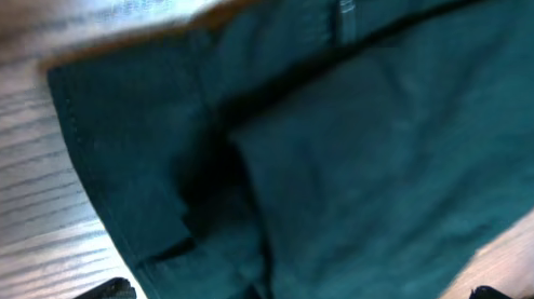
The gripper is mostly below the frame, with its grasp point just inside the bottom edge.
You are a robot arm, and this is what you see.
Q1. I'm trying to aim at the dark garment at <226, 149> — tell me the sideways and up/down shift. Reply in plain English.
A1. Move 3.2cm left and 1.5cm up to align with the dark garment at <226, 149>.

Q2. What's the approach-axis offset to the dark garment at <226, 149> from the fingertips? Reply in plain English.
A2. Something like 6.9cm.

